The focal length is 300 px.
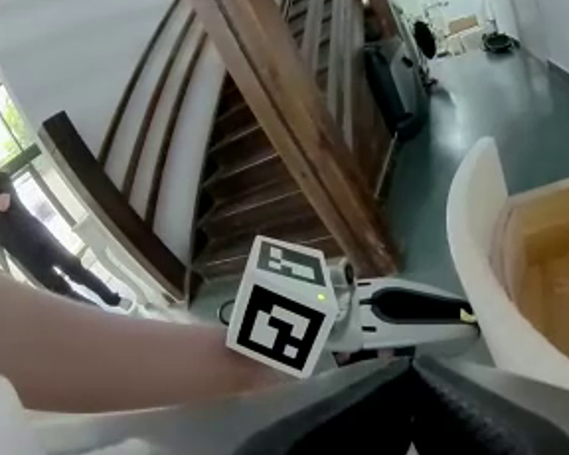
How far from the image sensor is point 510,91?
174.7 cm

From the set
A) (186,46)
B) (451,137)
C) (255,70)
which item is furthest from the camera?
(186,46)

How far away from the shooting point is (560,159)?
964 mm

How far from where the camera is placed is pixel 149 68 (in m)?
2.157

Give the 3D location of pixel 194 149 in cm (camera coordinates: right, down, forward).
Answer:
(-68.7, -56.4, 231.9)

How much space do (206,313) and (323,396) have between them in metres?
1.821

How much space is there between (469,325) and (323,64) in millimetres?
1304

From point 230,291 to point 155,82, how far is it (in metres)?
1.596

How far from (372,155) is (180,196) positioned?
1.338m

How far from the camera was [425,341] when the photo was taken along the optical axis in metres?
0.202

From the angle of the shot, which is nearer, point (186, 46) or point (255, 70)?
point (255, 70)

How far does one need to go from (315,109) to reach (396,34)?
207.2 centimetres

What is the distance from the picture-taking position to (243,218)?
1864 mm

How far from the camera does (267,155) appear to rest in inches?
71.75

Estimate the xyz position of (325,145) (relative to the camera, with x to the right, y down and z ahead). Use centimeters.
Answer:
(11.2, -24.7, 88.8)

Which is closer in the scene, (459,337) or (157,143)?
(459,337)

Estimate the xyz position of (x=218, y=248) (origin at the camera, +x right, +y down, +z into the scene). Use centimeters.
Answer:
(-42.4, 13.1, 202.9)

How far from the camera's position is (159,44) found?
2228mm

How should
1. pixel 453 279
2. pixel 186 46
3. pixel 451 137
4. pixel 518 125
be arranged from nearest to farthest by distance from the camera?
1. pixel 453 279
2. pixel 518 125
3. pixel 451 137
4. pixel 186 46

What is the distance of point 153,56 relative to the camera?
7.187ft

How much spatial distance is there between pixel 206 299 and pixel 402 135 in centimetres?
173.8

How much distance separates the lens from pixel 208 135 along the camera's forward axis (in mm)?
2409

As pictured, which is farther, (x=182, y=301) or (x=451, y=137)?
(x=182, y=301)
